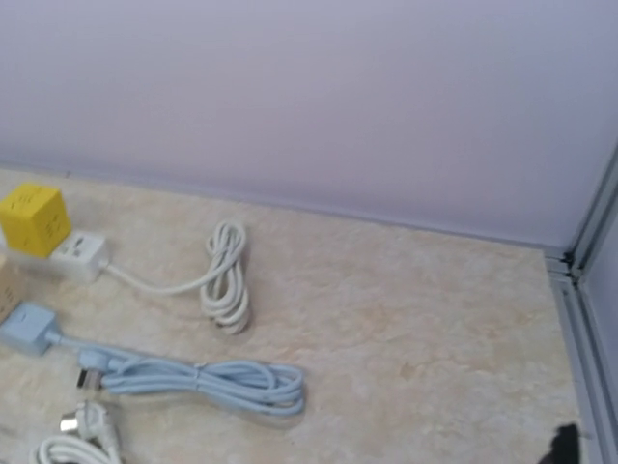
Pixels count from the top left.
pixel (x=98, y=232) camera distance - 24.4 inches.
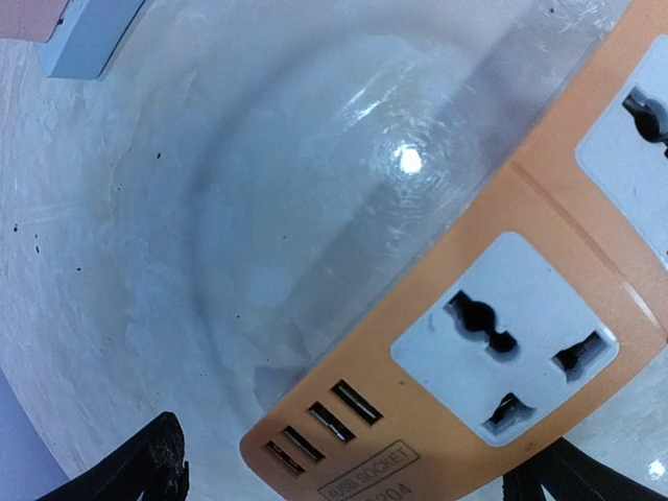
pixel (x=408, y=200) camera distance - 3.7 inches.
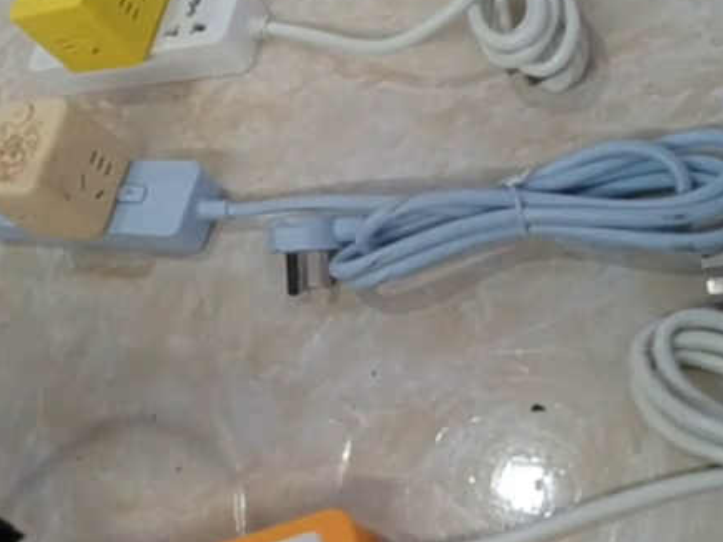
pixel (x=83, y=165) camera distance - 16.3 inches.
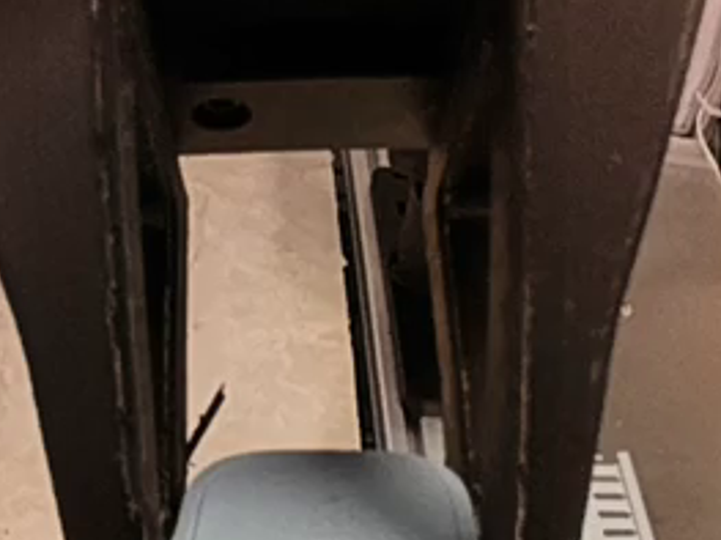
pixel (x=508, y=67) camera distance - 3.0 inches.
